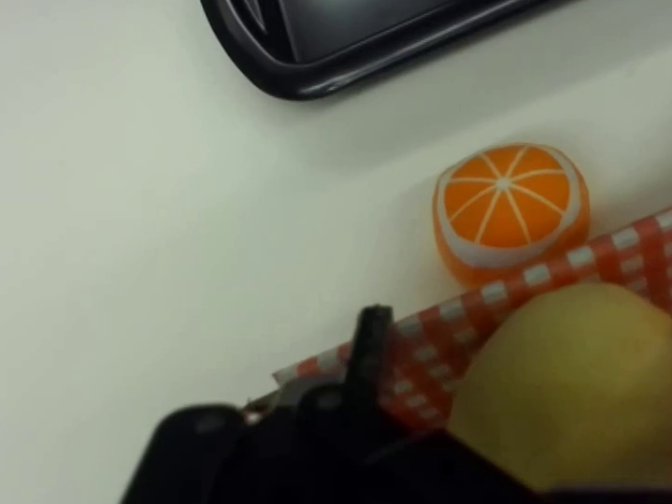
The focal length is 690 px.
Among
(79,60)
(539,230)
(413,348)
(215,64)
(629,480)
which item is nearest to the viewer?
(629,480)

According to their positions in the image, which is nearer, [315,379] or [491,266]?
[315,379]

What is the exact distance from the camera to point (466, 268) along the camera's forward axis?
0.733 feet

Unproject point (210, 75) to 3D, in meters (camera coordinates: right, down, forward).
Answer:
(-0.057, -0.083, 0.332)

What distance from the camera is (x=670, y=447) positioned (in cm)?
12.7

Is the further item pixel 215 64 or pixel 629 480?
pixel 215 64

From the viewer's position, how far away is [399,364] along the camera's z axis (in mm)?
161

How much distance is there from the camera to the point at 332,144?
297 millimetres

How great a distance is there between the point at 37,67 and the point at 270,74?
156 mm

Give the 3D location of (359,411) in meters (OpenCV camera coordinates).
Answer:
(0.004, 0.026, 0.114)

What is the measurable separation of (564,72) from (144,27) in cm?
20.8

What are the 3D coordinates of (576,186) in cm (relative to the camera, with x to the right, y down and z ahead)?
(7.9, -2.2, 21.8)

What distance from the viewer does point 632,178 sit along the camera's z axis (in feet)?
0.80

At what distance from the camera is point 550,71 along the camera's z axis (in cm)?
26.7

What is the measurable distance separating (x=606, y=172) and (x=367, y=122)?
10.2 centimetres

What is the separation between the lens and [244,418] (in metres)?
0.12

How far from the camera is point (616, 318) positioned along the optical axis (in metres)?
0.13

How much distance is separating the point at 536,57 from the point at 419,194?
2.92 inches

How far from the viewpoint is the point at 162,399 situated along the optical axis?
29.6 cm

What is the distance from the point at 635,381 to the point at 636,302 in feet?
0.06

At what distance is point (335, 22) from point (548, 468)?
0.24 meters

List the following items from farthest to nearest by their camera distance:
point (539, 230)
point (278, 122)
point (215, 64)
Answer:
1. point (215, 64)
2. point (278, 122)
3. point (539, 230)

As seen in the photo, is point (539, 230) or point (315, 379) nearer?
point (315, 379)
